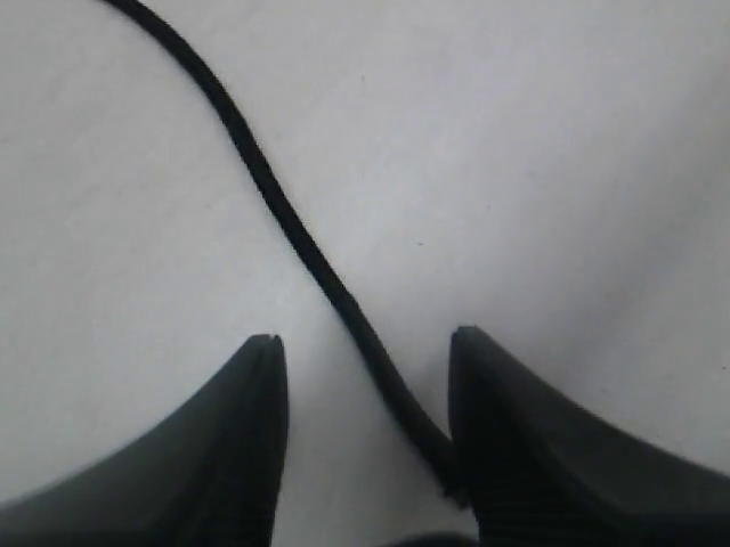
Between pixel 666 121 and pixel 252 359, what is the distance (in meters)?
0.150

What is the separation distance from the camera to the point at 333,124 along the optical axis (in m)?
0.181

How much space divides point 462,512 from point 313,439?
0.149 feet

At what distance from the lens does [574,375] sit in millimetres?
162

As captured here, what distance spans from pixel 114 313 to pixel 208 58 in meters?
0.088

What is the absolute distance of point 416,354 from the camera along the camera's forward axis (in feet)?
0.540

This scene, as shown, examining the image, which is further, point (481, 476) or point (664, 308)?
point (664, 308)

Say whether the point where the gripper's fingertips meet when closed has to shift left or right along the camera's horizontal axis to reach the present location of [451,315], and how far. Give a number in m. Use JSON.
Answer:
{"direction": "right", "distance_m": 0.024}

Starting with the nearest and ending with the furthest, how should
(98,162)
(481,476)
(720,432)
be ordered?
1. (481,476)
2. (720,432)
3. (98,162)

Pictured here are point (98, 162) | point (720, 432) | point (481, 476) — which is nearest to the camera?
point (481, 476)

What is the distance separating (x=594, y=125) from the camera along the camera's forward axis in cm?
17.8

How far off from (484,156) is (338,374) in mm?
81

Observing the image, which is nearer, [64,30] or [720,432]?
[720,432]

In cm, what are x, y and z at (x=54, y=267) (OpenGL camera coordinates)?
(-9.4, -0.6, -17.3)

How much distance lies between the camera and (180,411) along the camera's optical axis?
0.085 m

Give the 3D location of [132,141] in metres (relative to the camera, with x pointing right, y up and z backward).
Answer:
(-0.074, 0.034, -0.182)

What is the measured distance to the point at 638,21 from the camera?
0.606ft

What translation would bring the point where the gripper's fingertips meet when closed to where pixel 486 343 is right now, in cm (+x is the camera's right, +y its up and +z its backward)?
(2.2, 1.4, 1.2)

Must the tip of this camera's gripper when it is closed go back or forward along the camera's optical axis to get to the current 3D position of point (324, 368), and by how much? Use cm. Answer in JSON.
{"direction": "forward", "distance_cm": 4.5}

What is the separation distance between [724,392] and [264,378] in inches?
5.35

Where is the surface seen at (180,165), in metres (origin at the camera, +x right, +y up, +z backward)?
(-0.058, 0.026, -0.180)

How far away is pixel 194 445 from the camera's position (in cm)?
7.4

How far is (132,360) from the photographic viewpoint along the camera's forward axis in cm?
16.6

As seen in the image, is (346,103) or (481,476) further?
(346,103)

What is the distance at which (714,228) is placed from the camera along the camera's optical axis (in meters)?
0.169

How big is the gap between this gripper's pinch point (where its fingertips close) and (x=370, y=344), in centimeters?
4.5

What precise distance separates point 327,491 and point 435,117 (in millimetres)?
117
